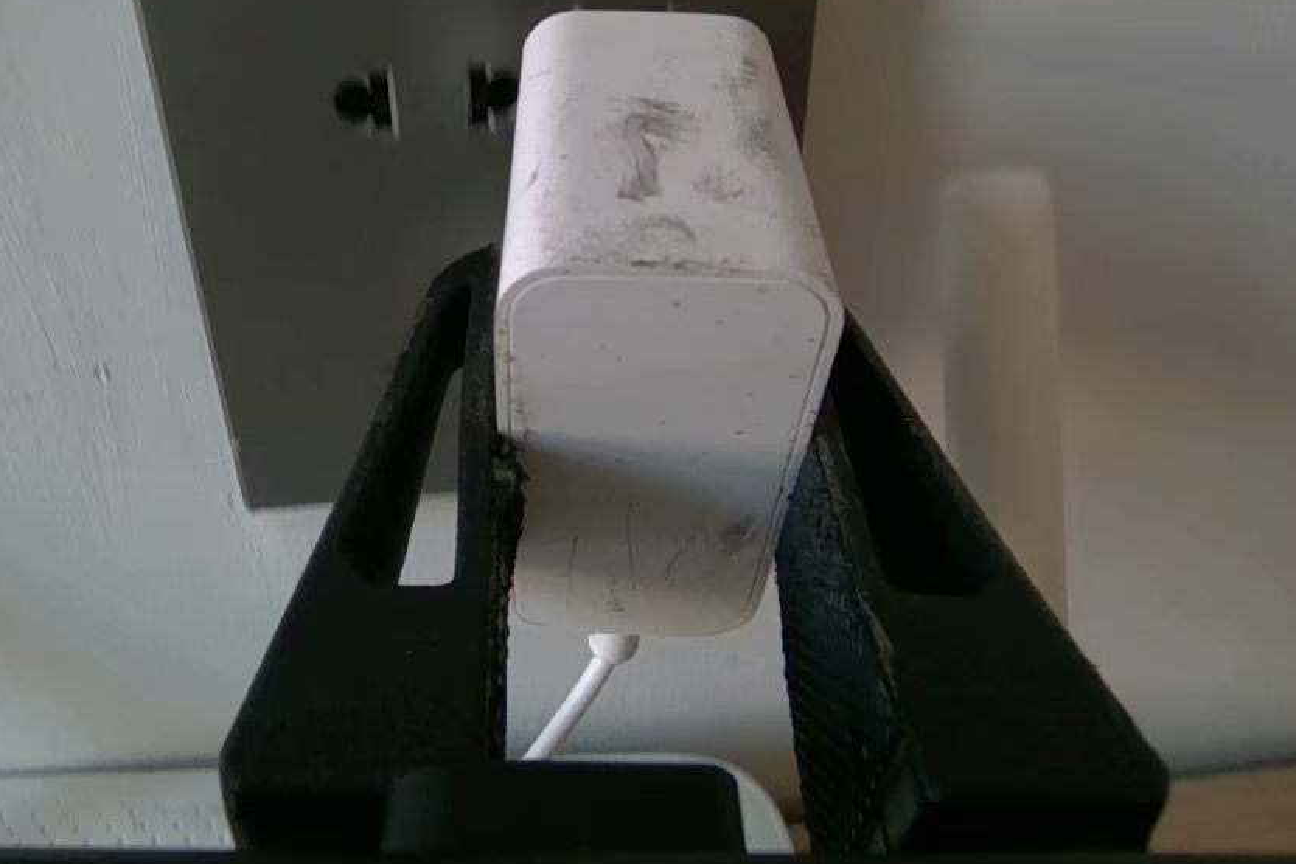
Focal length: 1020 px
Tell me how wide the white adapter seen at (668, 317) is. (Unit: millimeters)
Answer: 30
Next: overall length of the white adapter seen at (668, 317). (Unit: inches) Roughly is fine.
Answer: 3
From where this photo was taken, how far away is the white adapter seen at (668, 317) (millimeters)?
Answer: 88
